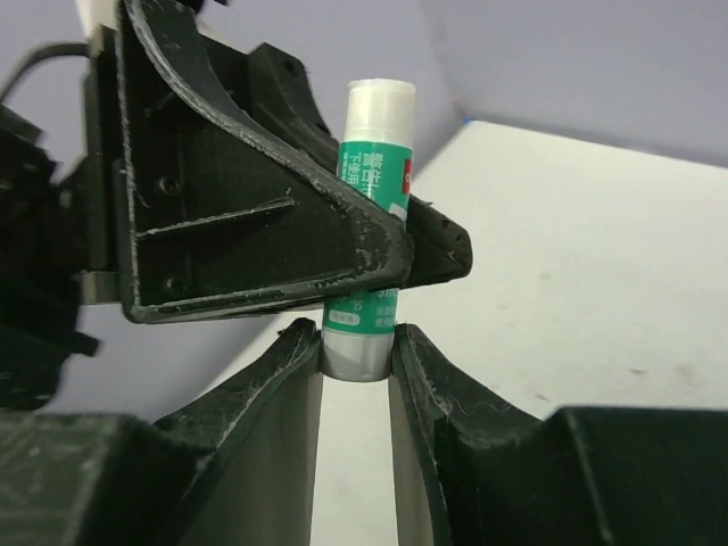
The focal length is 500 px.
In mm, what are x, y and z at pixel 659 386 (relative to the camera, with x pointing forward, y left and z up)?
(453, -273, -105)

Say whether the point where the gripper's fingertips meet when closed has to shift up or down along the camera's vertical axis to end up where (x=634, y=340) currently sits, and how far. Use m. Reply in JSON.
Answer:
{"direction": "down", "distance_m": 0.050}

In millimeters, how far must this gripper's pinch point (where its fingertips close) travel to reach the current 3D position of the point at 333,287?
38

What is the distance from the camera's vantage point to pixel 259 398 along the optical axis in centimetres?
8.5

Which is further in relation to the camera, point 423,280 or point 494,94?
point 494,94

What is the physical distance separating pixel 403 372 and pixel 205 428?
0.050 m

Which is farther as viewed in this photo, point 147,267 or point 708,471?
point 147,267

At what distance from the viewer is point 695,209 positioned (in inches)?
21.67

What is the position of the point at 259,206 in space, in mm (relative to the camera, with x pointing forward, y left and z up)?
(129, 27, 17)

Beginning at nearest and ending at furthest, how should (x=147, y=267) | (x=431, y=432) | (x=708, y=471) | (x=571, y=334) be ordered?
(x=708, y=471), (x=431, y=432), (x=147, y=267), (x=571, y=334)

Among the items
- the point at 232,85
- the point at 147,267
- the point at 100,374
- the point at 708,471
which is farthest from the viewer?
the point at 100,374

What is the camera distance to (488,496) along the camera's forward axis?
2.00 inches

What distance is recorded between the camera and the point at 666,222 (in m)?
0.558

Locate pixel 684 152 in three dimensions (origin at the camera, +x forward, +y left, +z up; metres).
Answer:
(0.605, -0.397, 0.149)

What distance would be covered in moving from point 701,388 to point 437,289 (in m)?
0.307

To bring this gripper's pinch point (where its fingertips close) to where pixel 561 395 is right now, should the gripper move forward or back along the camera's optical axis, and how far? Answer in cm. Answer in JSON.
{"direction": "forward", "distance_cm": 33.9}

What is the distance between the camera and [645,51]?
0.543m

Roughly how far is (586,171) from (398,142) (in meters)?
0.624

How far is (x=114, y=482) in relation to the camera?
0.033 m

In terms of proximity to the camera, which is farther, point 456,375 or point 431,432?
point 456,375

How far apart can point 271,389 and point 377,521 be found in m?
0.463

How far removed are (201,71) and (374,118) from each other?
0.062m

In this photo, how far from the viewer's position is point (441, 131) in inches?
34.30

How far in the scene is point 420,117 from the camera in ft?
2.736

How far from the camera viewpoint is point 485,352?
0.559 m

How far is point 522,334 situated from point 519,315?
0.027 meters

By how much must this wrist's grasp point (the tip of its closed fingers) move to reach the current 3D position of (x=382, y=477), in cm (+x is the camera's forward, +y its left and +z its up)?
(36.9, -2.3, -19.7)
